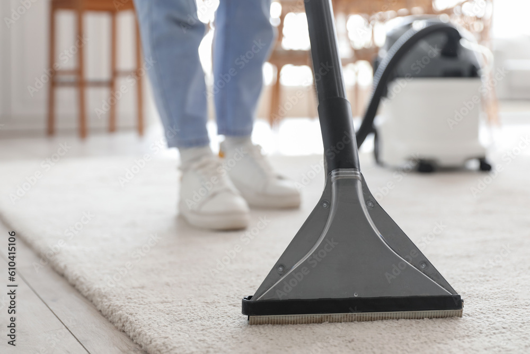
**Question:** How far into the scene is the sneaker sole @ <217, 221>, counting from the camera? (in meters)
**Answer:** ~1.66 m.

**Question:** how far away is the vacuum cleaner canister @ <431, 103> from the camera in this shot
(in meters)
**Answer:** ~2.36 m.

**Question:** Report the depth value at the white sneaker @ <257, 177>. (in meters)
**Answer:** ~1.89 m.

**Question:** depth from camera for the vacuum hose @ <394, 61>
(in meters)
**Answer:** ~2.02 m.

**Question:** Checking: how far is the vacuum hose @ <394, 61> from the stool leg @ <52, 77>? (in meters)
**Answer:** ~2.36 m.

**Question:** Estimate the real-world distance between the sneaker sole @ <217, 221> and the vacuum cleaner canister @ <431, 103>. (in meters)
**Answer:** ~0.96 m.

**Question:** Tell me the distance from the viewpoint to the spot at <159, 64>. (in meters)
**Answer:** ~1.69 m.

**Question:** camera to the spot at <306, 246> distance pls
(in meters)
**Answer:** ~1.24 m.

